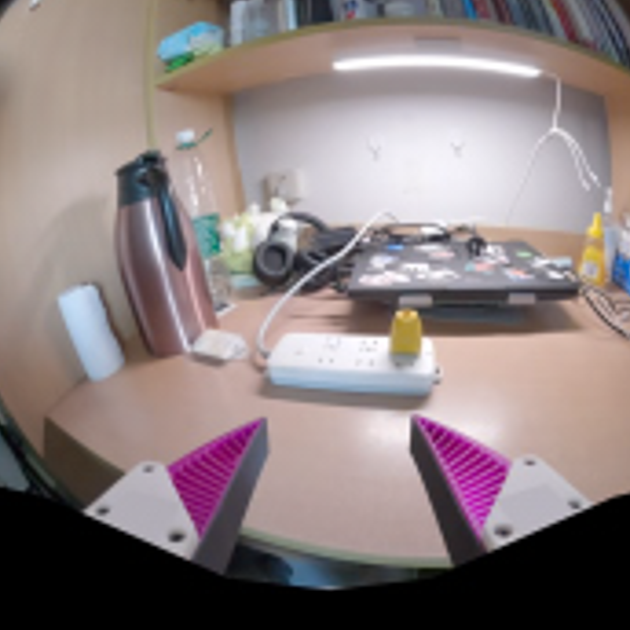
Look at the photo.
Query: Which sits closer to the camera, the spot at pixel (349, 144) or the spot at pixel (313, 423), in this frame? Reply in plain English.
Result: Between the spot at pixel (313, 423) and the spot at pixel (349, 144), the nearer to the camera turns out to be the spot at pixel (313, 423).
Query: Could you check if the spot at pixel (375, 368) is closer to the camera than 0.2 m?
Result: no
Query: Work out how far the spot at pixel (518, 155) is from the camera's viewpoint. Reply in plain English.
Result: The camera is separated from the spot at pixel (518, 155) by 0.632 m.
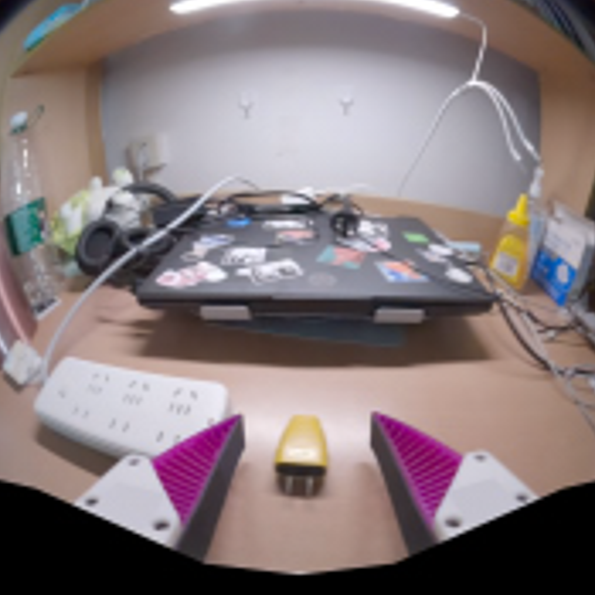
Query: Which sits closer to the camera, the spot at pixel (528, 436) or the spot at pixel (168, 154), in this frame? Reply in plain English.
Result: Between the spot at pixel (168, 154) and the spot at pixel (528, 436), the nearer to the camera turns out to be the spot at pixel (528, 436).
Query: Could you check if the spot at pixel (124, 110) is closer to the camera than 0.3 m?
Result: no
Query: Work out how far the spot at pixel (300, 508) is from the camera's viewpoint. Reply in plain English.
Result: The camera is separated from the spot at pixel (300, 508) by 0.152 m.
